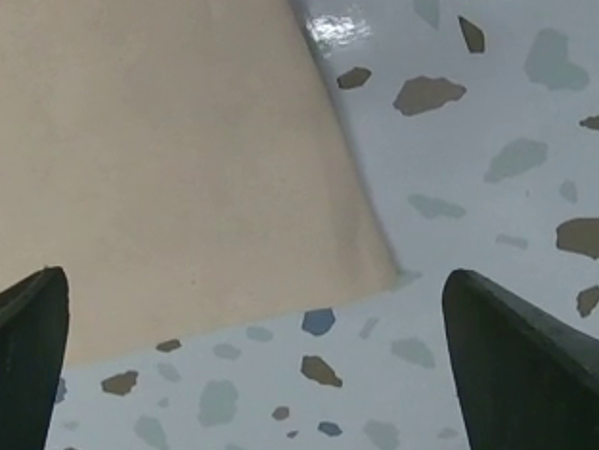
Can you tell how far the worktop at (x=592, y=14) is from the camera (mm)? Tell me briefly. Measured from the camera, the worktop at (x=592, y=14) is 211mm away.
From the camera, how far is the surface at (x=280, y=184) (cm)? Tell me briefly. Looking through the camera, the surface at (x=280, y=184) is about 24.7cm away.
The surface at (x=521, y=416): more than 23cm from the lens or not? no
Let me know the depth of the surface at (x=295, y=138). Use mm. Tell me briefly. In this image, the depth of the surface at (x=295, y=138) is roughly 237mm.
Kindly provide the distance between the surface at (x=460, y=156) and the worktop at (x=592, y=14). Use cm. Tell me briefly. The surface at (x=460, y=156) and the worktop at (x=592, y=14) sit about 5.6cm from each other.
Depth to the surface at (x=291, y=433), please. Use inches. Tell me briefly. The z-distance from the camera to the surface at (x=291, y=433) is 12.3in.
